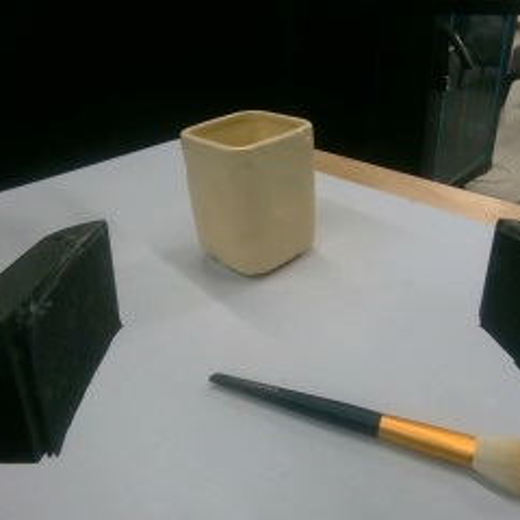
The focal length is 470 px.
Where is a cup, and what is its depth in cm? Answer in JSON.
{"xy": [248, 148], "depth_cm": 32.2}
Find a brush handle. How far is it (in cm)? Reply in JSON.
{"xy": [334, 412], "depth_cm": 25.0}
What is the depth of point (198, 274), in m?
0.397
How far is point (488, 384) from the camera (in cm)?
26.7
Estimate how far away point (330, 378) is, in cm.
28.2
